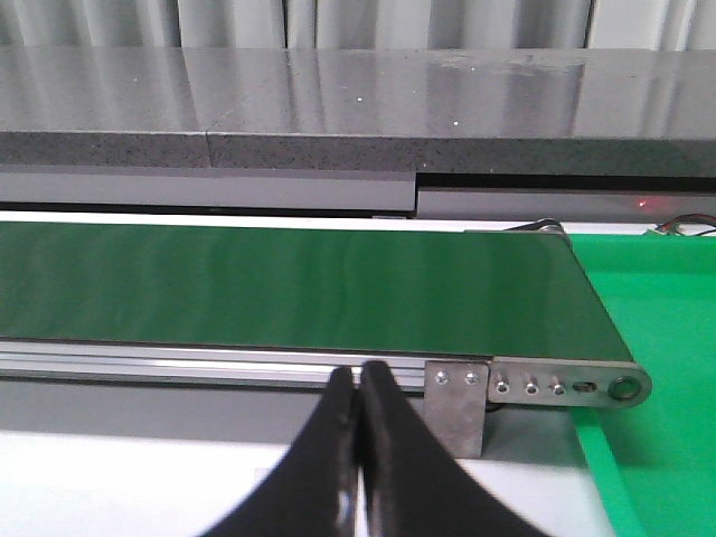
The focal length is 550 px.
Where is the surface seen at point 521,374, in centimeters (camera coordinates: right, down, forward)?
(8.7, 6.2, 28.7)

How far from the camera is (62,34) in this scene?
3.932ft

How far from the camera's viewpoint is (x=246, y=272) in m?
0.372

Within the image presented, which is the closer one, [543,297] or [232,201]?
[543,297]

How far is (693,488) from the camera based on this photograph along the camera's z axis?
0.297 m

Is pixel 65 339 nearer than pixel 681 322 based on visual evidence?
Yes

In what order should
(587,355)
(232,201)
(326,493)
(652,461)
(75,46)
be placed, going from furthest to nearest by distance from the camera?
(75,46) > (232,201) > (652,461) > (587,355) > (326,493)

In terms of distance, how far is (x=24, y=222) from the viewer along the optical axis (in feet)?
1.464

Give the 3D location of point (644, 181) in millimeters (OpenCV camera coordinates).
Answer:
(304, -77, 582)

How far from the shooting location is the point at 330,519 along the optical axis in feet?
0.208

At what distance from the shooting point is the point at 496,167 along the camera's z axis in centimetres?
56.4

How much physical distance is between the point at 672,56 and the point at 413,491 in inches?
45.11

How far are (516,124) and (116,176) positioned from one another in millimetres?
438

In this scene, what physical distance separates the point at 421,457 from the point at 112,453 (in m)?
0.305

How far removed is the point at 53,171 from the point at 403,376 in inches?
19.89

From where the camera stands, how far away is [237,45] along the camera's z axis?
1.154 meters

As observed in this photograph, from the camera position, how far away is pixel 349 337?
1.008ft

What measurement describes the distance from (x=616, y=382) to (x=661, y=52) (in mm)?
972

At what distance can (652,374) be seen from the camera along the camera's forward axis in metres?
0.378

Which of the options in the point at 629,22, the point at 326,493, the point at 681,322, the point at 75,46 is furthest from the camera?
the point at 75,46

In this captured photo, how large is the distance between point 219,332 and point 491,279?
0.576 ft

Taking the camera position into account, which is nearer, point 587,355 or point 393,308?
point 587,355

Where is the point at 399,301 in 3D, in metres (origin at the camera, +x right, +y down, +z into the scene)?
(0.028, 0.028, 0.340)
